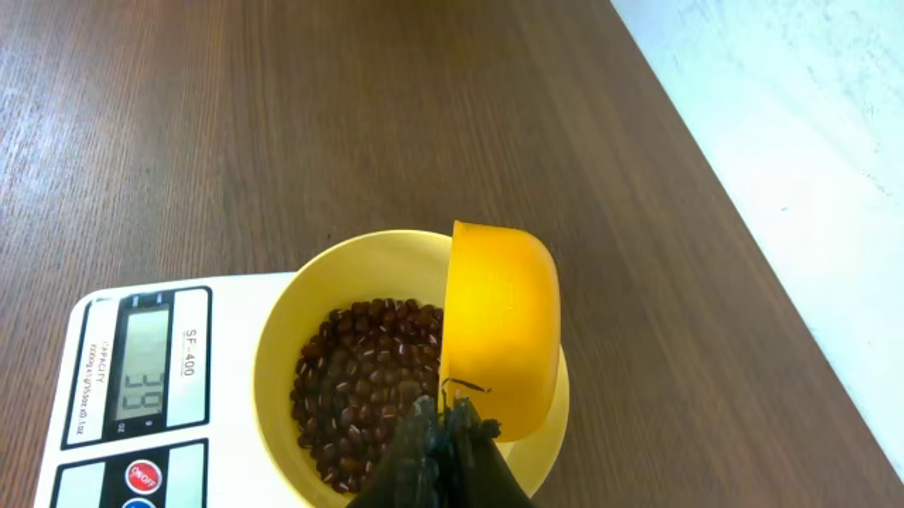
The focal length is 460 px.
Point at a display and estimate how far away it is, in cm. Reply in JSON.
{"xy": [143, 369], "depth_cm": 20.6}
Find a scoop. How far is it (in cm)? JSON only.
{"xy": [503, 311], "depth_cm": 12.6}
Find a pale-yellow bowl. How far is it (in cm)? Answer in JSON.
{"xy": [390, 263], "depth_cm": 21.1}
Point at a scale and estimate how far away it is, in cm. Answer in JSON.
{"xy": [156, 445], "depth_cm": 19.1}
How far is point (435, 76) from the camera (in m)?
0.401
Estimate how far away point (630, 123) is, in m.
0.445
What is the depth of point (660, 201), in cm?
39.5
